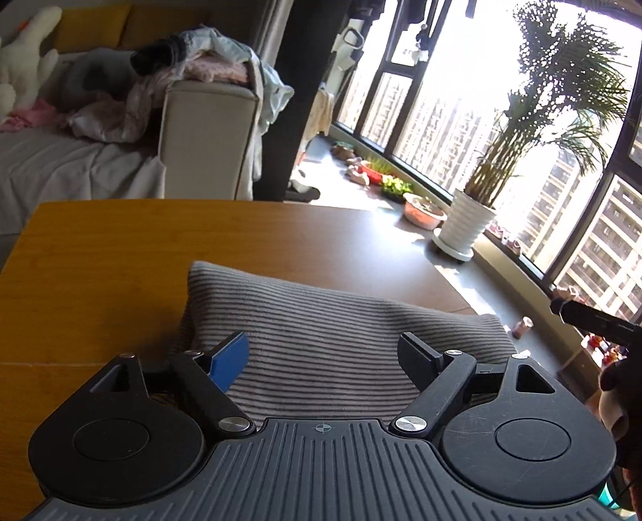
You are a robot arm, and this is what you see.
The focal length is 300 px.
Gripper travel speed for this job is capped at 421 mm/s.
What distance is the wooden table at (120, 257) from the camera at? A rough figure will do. About 26 centimetres
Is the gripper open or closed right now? The gripper is open, with its two jaws spread apart.
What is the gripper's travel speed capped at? 421 mm/s
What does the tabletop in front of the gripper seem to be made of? Wood
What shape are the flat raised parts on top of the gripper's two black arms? Round, like discs
